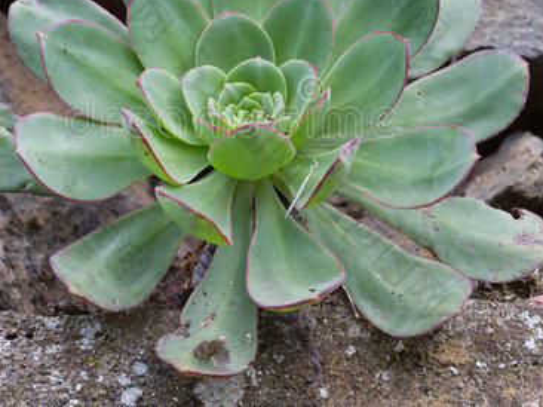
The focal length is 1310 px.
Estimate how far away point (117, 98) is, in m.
0.535
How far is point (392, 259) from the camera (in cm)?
51.6
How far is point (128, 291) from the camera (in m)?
0.511
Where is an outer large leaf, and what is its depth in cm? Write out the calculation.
Position in the image: (218, 311)
Edge pixels: (201, 373), (249, 184)
Size in the image = √((249 - 201)² + (373 - 184)²) = 195 px
Actual size ≈ 7.3 cm
Depth = focal length × actual size / size in the image = 1310 × 7.3 / 195 = 49.0 cm
